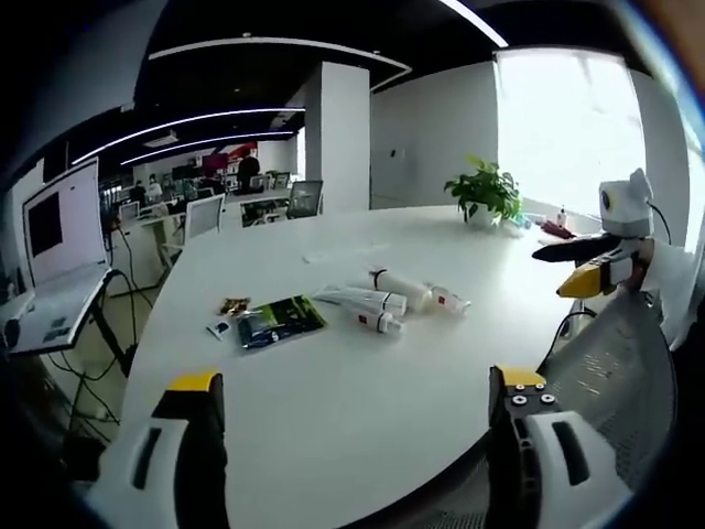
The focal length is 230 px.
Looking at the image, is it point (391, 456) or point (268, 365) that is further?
point (268, 365)

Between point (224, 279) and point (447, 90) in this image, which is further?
point (447, 90)

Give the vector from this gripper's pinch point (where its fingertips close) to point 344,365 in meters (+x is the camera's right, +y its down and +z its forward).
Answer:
(-0.015, 0.092, 0.185)

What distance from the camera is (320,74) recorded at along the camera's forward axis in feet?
7.79

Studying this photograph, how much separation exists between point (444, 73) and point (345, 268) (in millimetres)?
3388

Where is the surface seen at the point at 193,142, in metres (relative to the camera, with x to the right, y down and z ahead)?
(-4.329, -3.229, 4.400)

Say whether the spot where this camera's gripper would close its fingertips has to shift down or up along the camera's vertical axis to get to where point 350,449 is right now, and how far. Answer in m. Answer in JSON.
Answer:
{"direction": "down", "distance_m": 0.145}

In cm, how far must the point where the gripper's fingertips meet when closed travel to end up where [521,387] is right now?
9.1

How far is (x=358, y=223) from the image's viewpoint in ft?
3.56

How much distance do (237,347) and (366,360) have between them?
209 millimetres

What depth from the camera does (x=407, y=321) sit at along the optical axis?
1.317ft

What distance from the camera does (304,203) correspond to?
92.08 inches

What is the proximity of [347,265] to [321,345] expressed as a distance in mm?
314

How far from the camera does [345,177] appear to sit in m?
3.04

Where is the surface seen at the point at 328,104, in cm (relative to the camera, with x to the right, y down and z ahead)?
(-37.0, -212.8, 254.5)

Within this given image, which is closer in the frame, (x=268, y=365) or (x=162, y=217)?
(x=268, y=365)

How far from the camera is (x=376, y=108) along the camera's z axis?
3.61 meters

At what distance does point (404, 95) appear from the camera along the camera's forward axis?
2.98 metres

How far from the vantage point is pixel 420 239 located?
84.4 cm

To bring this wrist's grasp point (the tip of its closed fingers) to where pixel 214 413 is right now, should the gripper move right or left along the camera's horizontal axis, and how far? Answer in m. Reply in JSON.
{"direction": "left", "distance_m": 0.053}

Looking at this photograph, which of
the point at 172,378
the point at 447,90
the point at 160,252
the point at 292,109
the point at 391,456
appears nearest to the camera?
the point at 391,456

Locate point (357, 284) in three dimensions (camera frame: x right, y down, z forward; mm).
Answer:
(2, 46, 530)

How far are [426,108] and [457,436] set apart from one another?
3.63 meters

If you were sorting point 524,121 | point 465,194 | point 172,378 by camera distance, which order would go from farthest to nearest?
point 524,121 > point 465,194 > point 172,378

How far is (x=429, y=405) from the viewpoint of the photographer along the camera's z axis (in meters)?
0.24

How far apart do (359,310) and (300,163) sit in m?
5.72

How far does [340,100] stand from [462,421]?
341.3 cm
